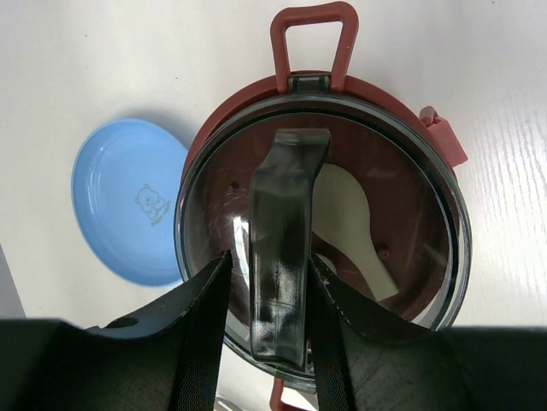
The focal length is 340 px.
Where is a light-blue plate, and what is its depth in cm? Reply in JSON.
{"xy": [130, 163], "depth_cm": 39.9}
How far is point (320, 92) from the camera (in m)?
0.151
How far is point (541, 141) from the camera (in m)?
0.264
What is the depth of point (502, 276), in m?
0.294
